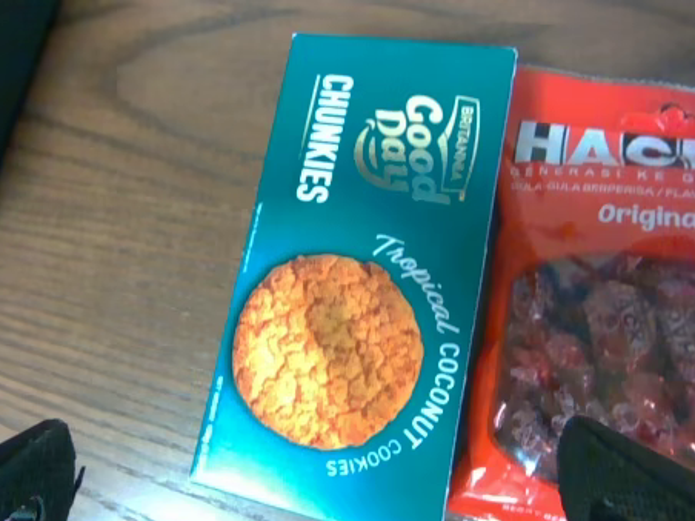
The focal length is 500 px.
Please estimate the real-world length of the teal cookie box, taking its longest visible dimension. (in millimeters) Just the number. 160
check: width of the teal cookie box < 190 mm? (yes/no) Yes
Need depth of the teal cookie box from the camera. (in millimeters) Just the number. 165
